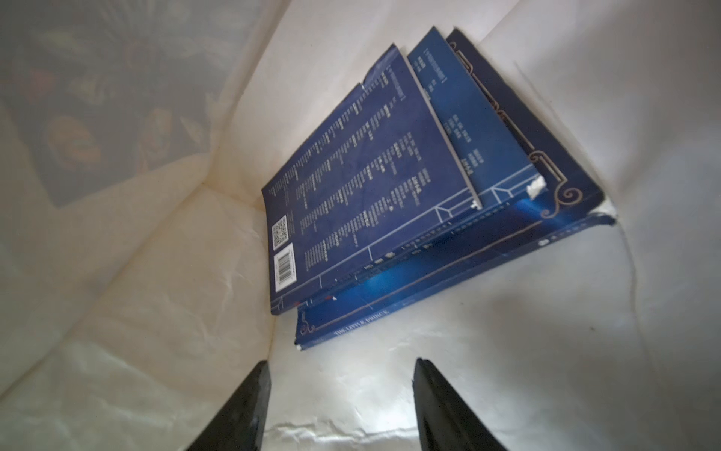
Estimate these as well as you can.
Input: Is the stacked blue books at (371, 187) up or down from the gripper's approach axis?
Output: up
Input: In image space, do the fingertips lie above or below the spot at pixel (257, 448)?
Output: above
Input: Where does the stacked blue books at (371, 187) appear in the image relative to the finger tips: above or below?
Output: above
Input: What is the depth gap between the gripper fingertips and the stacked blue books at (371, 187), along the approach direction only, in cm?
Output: 10.9
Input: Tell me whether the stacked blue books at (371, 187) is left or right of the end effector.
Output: right
